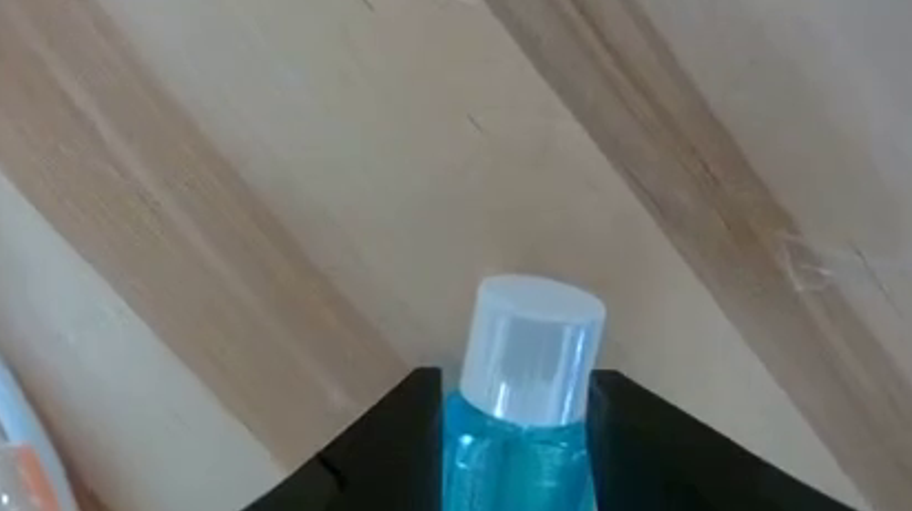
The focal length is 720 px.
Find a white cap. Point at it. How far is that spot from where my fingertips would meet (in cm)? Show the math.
Where the fingertips would meet: pixel (517, 397), depth ≈ 10.9 cm
White cap: pixel (539, 319), depth ≈ 12.4 cm
Ahead = object depth - fingertip depth = 12.4 - 10.9 = 1.5 cm
Right of the fingertips ≈ 0.5 cm
Down from the fingertips ≈ -1.1 cm
Straight-line distance = √(ahead² + right² + down²) = √(1.5² + 0.5² + (-1.1)²) = 1.9 cm
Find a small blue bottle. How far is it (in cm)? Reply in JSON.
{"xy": [519, 494], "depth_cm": 13.2}
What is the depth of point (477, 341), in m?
0.130
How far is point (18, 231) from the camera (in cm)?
14.1
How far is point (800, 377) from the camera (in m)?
0.139
